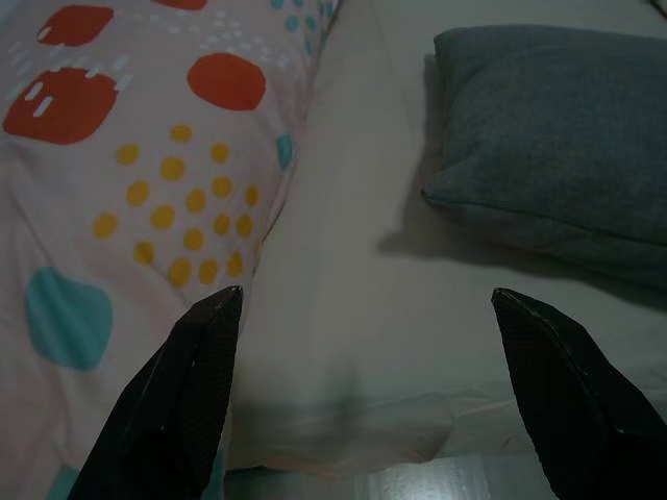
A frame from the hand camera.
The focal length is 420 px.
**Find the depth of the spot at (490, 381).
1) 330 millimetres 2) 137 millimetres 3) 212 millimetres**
1)

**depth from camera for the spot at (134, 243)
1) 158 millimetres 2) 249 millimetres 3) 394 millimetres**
2)

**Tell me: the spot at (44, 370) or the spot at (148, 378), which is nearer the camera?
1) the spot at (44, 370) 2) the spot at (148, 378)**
2)

